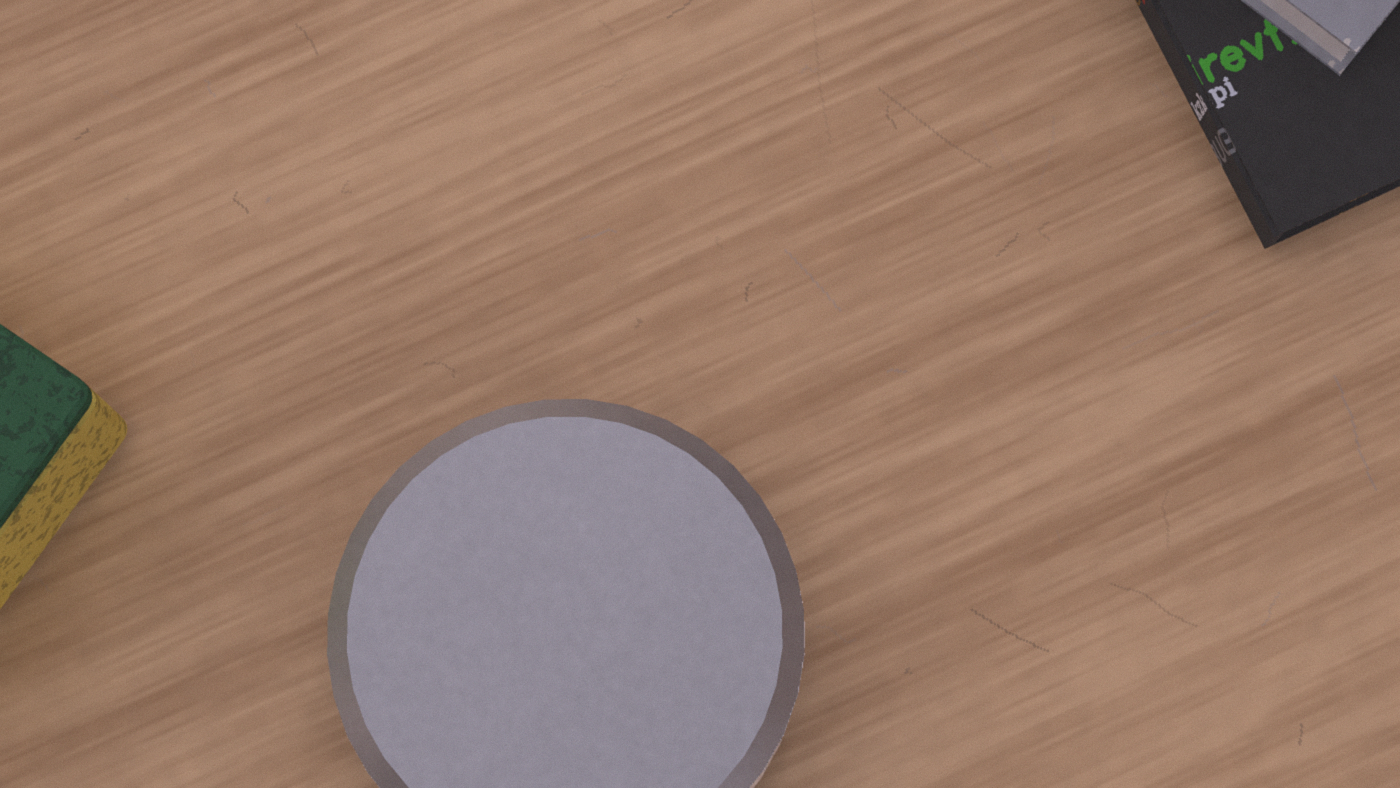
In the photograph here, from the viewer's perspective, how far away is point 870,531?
0.547 metres

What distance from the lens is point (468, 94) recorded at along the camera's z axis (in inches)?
22.20

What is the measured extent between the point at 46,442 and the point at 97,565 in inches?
1.67

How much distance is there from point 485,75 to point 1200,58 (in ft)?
0.454

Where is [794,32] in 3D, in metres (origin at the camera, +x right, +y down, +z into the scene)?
(0.019, -0.071, 0.566)

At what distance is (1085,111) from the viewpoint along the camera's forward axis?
56.3 centimetres

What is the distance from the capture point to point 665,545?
0.512 meters

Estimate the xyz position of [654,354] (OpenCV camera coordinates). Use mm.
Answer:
(-9, -8, 554)

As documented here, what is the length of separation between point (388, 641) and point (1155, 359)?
0.517 ft

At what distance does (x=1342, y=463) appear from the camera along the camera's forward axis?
55.0 centimetres

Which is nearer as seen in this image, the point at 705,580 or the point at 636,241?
the point at 705,580

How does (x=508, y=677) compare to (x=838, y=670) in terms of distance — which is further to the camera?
(x=838, y=670)

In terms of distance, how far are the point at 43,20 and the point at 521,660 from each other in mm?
166

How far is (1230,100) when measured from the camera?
55.3cm

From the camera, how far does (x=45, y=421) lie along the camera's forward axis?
20.15 inches

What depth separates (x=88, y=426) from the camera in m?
0.524
